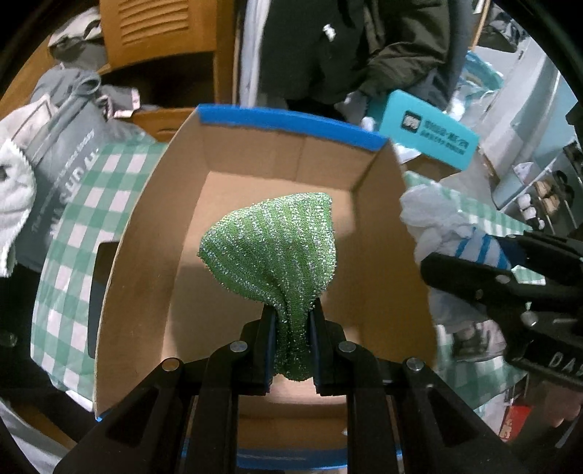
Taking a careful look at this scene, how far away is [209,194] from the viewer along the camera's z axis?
278 mm

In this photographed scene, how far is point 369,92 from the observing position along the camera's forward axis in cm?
40.3

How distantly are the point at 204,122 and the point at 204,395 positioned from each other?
0.852 feet

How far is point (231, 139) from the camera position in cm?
24.1

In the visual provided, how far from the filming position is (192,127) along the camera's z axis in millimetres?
202

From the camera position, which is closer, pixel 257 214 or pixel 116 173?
pixel 257 214

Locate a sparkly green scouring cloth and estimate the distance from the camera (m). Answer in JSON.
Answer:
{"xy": [271, 248], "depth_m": 0.115}

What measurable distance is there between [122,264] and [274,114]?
20.1cm

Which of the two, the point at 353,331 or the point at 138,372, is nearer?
the point at 138,372

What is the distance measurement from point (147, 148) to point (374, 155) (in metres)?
0.351

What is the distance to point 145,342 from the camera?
0.159 meters

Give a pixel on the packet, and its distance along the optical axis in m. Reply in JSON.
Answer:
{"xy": [437, 218], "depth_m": 0.104}

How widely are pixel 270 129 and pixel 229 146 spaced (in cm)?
5.9

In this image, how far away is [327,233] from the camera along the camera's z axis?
12.2cm

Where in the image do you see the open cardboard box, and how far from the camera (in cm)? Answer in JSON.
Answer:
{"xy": [254, 160], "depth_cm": 27.2}

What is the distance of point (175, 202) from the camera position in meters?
0.206

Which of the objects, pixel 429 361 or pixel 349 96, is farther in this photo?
pixel 349 96

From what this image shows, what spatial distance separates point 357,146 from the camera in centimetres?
23.3

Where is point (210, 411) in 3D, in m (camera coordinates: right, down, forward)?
(-0.022, 0.045, 0.045)

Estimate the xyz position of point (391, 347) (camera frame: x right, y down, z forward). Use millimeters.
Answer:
(91, 91, 171)
